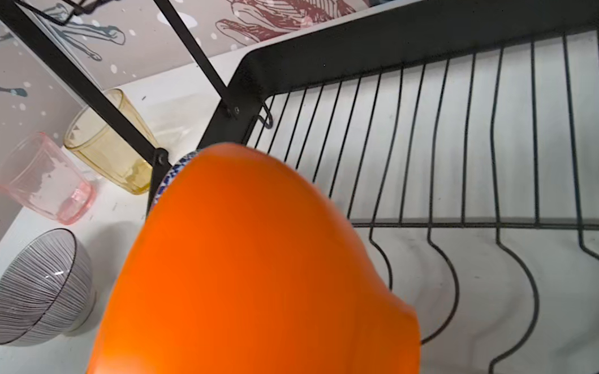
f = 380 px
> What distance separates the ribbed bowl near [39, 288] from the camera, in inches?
14.1 inches from the camera.
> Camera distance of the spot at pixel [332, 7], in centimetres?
Its depth is about 51.6 centimetres.
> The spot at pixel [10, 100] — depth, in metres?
About 0.616 metres.
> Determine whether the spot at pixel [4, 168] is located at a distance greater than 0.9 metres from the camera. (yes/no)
No
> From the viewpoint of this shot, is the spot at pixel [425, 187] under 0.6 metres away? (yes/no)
Yes
